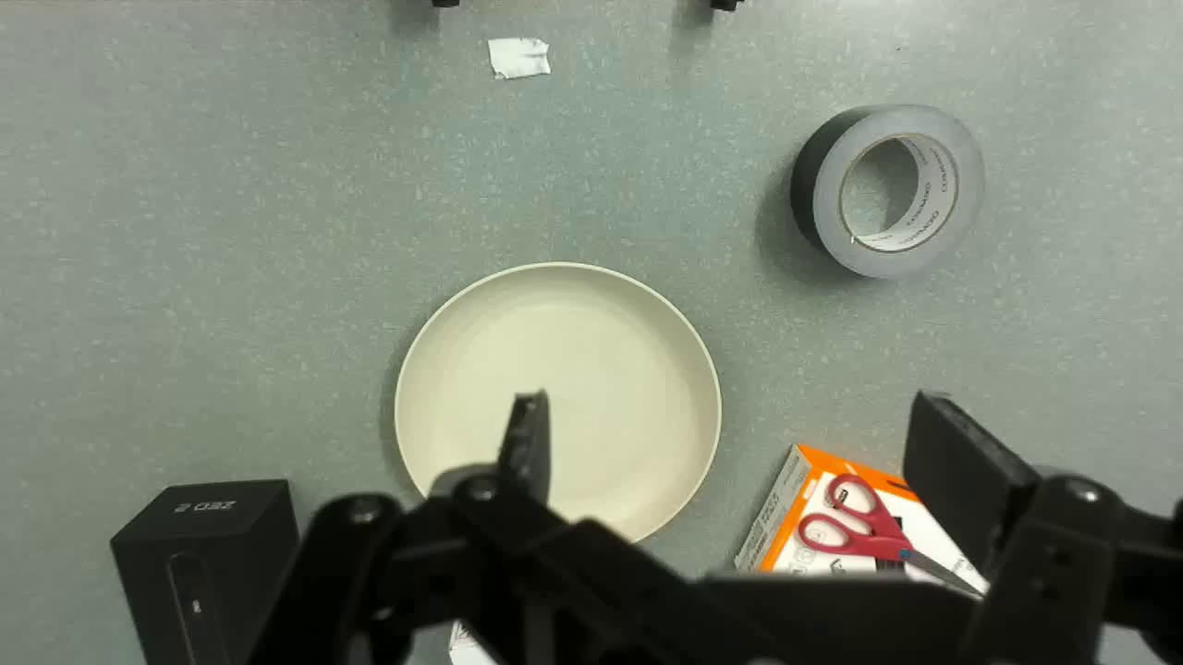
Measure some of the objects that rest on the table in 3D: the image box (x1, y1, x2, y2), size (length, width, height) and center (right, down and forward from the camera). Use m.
white tape piece: [791, 105, 985, 278]; [0.120, 0.114, 0.053]; [0.203, -0.100, 0.483] m

